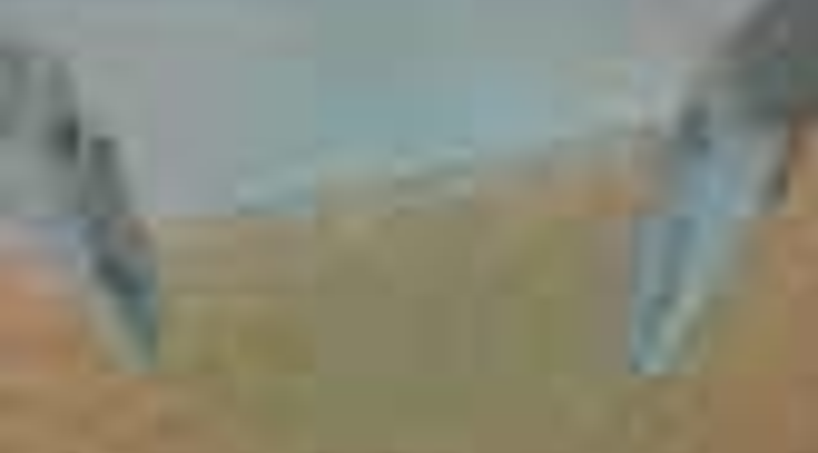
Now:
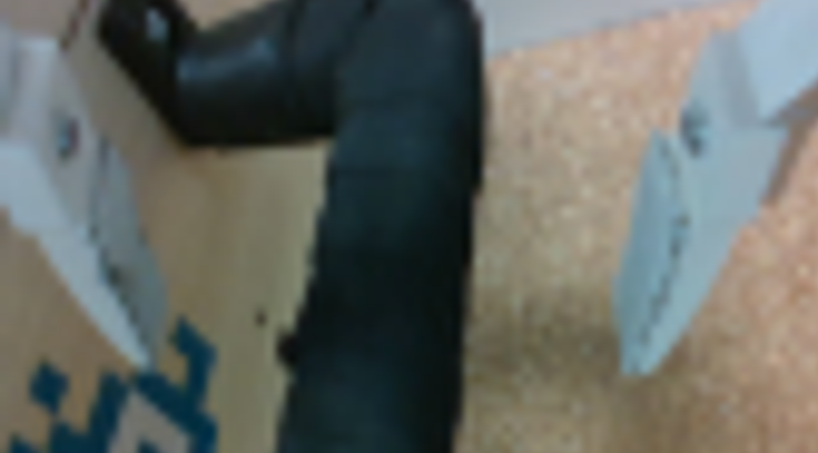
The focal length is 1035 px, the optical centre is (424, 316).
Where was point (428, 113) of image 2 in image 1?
out of view
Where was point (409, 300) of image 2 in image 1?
out of view
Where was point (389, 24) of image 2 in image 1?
out of view
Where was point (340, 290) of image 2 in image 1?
out of view
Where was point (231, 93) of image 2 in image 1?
out of view
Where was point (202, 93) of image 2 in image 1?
out of view
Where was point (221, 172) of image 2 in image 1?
out of view
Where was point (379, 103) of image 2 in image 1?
out of view
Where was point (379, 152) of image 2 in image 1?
out of view
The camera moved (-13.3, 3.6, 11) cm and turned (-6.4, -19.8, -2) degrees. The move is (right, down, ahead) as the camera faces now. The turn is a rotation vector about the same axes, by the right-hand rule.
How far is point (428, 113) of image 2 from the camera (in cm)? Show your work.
In image 1: out of view, so can't triangulate
Depth by eye ≈ 20.1 cm
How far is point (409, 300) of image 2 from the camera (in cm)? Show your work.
In image 1: out of view, so can't triangulate
Depth by eye ≈ 17.6 cm
